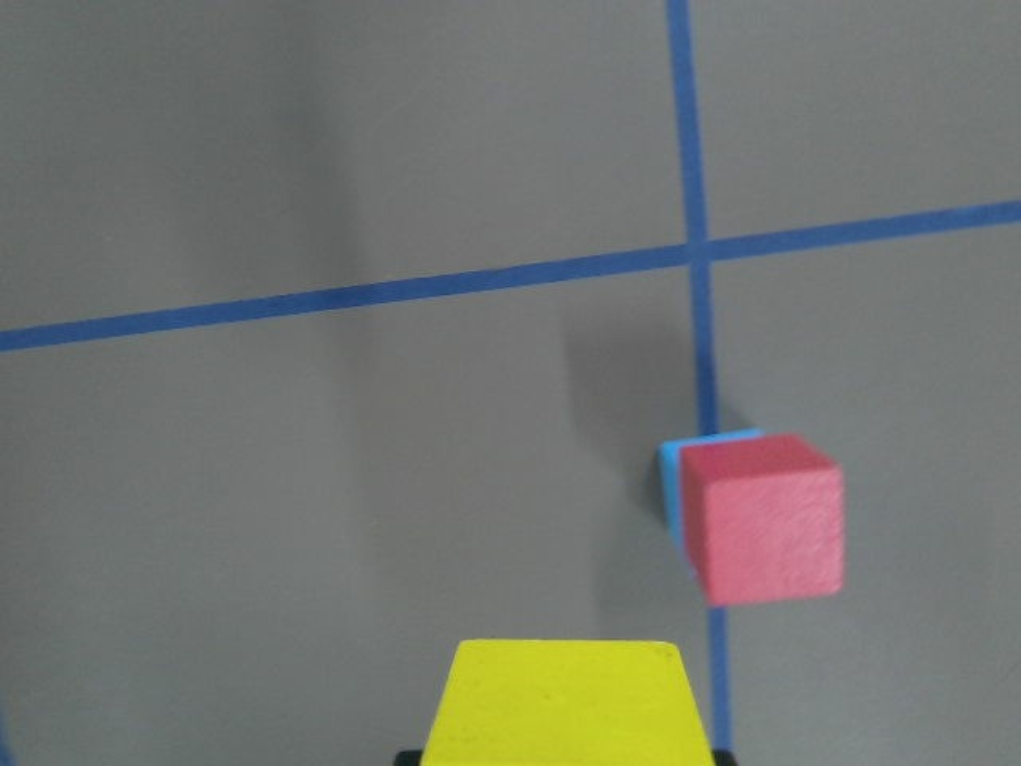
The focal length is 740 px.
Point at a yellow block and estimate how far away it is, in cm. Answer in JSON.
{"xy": [527, 702], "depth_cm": 14.3}
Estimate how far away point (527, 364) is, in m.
0.342
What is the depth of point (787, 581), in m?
0.282
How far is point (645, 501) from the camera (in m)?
0.355
